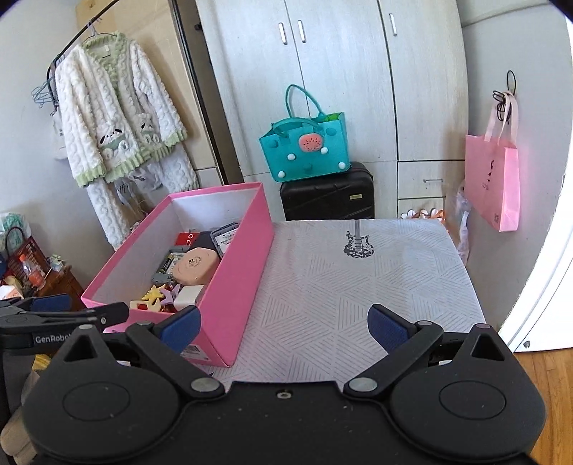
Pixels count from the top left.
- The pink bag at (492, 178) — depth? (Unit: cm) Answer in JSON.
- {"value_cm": 64.4}
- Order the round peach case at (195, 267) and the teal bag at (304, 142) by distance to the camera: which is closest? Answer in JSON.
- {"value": "round peach case"}
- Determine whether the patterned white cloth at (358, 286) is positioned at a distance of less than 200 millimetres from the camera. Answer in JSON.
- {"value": false}
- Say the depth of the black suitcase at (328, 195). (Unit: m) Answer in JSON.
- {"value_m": 0.966}
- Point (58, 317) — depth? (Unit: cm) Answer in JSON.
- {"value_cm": 13.7}
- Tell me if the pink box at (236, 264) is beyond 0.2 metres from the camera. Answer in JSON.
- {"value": true}
